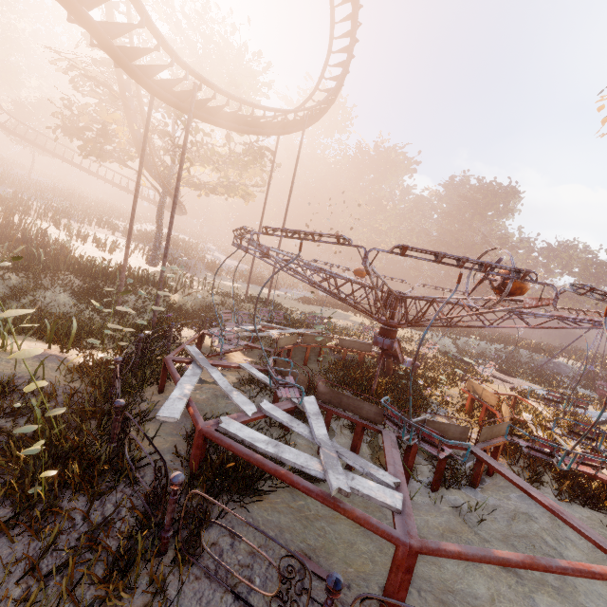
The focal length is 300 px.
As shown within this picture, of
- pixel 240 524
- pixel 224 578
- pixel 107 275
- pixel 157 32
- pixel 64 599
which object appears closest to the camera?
pixel 64 599

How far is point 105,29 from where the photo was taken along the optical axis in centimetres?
852

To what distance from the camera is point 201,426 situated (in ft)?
15.6

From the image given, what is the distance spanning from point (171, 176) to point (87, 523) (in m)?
26.8

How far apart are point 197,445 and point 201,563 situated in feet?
4.93

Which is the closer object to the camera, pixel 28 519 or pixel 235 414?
pixel 28 519

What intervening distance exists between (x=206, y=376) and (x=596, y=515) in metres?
9.36

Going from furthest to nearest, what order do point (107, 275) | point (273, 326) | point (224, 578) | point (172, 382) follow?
point (107, 275), point (273, 326), point (172, 382), point (224, 578)

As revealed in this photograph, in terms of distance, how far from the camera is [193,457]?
4742 millimetres

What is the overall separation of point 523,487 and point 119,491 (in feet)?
20.7

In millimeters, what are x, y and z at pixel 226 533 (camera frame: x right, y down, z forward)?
(-1025, 3049, 4023)

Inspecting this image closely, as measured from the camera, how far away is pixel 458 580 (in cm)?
422

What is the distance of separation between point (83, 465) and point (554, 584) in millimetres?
6919

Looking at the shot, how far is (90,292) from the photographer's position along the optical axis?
13133 millimetres

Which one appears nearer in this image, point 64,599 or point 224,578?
point 64,599

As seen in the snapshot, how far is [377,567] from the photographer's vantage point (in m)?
4.22

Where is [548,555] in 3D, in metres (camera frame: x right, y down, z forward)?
(3.92, 4.02, 4.85)

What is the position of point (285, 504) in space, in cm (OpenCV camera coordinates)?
(-29, 330, 500)

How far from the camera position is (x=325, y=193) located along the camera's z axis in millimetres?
63438

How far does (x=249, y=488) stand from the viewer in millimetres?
4918

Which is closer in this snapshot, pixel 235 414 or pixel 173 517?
pixel 173 517

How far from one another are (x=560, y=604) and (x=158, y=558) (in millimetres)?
5288

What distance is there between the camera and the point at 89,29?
802 cm
